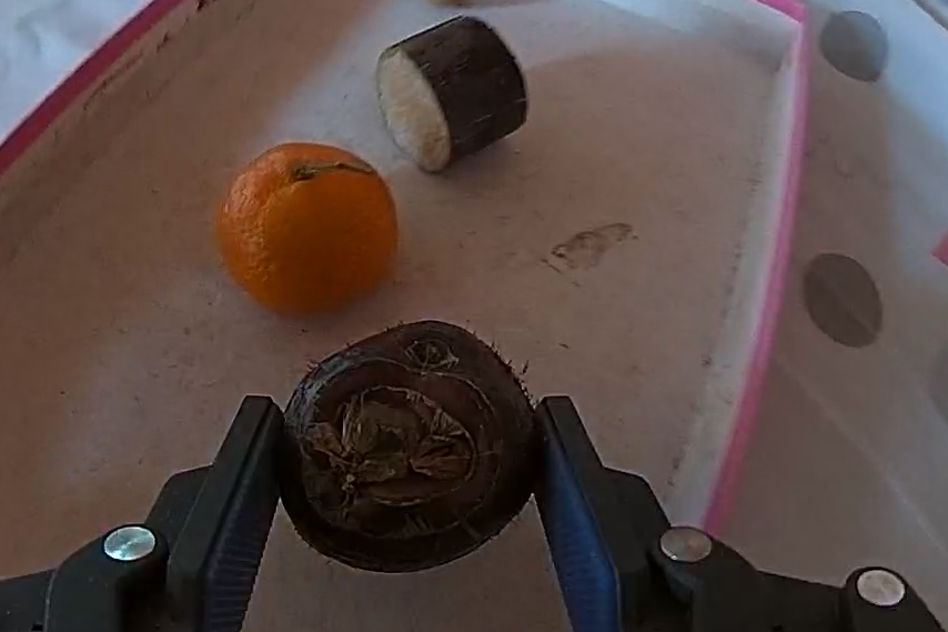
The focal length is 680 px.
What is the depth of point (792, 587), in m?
0.065
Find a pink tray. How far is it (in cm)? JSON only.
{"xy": [59, 345], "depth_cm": 15.0}
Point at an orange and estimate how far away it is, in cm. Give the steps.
Location: (305, 224)
Opposite edges: (226, 267), (387, 186)
Size in pixels = sqrt((387 - 226)**2 + (267 - 186)**2) = 180 px
Physical size ~ 3.8 cm
Distance = focal length * physical size / size in pixels = 680 * 3.8 / 180 = 14.4 cm
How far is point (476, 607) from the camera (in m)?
0.119
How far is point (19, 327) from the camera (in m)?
0.152
